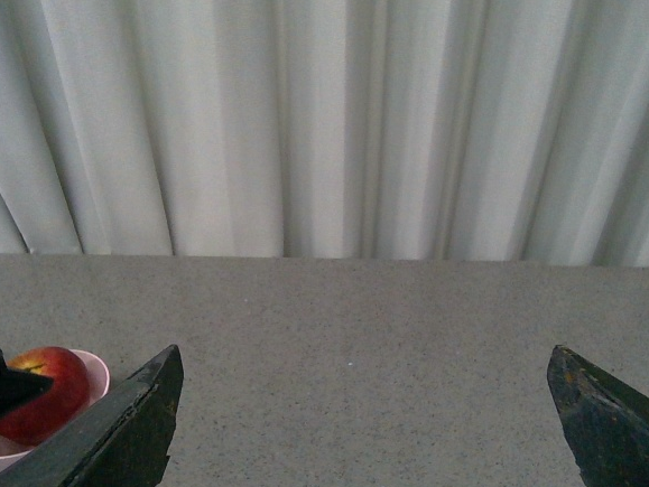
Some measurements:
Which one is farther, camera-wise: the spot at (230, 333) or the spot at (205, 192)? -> spot at (205, 192)
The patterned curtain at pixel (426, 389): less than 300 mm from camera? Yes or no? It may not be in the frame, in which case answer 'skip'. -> skip
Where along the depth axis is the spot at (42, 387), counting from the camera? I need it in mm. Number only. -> 348
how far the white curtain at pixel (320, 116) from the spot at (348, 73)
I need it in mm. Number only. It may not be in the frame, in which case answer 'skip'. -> 67
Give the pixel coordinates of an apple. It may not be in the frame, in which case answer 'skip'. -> (45, 392)
